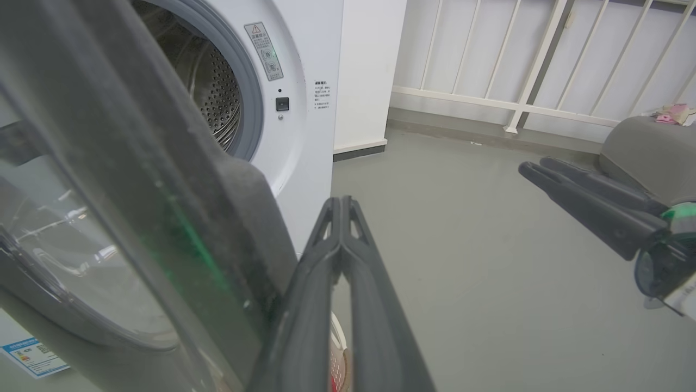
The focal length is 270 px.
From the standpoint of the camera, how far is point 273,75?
419 mm

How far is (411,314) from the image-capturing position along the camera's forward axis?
65.6cm

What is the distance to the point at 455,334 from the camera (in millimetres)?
620

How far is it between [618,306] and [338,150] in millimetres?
1102

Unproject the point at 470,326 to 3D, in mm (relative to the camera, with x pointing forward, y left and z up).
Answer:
(642, -304, -341)

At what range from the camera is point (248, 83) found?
402mm

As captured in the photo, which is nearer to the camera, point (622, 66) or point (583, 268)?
point (583, 268)

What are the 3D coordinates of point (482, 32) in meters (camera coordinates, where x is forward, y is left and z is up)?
(1.450, -0.751, 0.852)

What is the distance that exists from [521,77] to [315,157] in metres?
1.53

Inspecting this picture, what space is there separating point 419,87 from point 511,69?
1.727 ft

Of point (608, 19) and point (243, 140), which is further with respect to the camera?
point (608, 19)

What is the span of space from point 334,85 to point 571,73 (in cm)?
162.7

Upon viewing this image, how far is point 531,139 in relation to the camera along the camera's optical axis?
1597 mm

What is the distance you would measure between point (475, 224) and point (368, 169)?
0.51m

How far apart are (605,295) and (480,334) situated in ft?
1.49

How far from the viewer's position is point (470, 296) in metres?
0.71

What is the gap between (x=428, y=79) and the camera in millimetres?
1696

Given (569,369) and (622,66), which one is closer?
(569,369)

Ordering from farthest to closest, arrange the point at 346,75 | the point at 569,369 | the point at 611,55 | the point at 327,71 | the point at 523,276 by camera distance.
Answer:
the point at 611,55
the point at 346,75
the point at 523,276
the point at 569,369
the point at 327,71

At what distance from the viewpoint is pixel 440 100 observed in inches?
69.52

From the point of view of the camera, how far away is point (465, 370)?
554 mm

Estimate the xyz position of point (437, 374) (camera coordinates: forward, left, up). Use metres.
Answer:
(0.533, -0.186, -0.384)

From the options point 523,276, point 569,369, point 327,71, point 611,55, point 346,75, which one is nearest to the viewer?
point 327,71
